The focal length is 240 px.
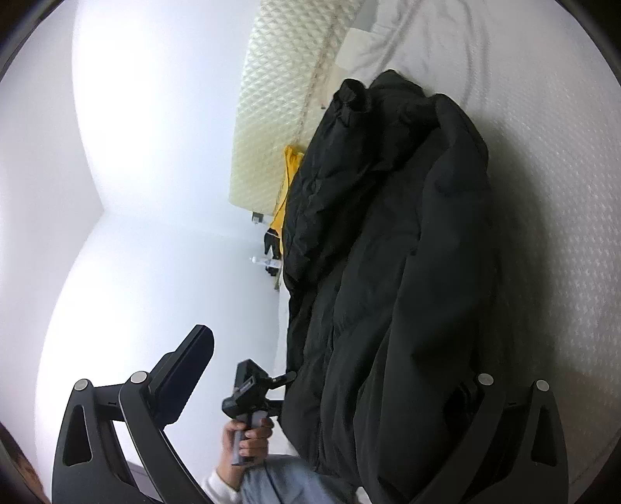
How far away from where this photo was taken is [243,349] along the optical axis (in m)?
1.43

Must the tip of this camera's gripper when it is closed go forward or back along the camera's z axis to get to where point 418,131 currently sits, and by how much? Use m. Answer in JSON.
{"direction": "forward", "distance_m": 0.086}

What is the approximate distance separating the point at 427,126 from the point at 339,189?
0.463 ft

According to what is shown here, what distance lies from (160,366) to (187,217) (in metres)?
1.88

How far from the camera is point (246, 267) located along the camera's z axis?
5.802ft

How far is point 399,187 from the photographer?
255 mm

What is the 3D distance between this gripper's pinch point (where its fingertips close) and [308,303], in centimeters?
36.4

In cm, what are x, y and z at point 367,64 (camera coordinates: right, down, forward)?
(13.4, -46.8, 42.2)

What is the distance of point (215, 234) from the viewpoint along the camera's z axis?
6.005 ft

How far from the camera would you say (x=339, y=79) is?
0.61m

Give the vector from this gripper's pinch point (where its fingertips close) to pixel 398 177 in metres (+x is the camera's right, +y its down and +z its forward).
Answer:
(0.101, -0.133, 0.132)

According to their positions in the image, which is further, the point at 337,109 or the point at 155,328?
the point at 155,328

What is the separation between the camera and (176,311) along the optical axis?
1401mm

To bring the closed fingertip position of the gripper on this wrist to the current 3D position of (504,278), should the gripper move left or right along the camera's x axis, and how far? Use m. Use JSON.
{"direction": "right", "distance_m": 0.143}

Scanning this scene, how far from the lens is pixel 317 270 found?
0.44m

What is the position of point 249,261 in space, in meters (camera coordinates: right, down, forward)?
(-0.479, 0.024, 1.804)

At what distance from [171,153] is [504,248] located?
1.62 m

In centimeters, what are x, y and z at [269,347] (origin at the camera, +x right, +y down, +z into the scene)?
(-27.8, 58.8, 149.2)

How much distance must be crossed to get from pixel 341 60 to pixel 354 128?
0.60 metres

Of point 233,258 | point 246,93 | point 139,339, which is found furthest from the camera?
point 233,258

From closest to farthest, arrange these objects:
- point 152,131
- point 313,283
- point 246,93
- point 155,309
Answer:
point 313,283 < point 246,93 < point 152,131 < point 155,309

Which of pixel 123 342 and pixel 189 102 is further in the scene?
pixel 123 342

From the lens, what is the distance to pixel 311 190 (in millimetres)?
356

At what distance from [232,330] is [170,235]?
36.43 inches

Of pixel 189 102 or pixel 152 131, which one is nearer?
pixel 189 102

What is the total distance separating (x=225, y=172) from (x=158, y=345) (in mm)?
1192

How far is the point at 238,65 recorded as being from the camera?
31.90 inches
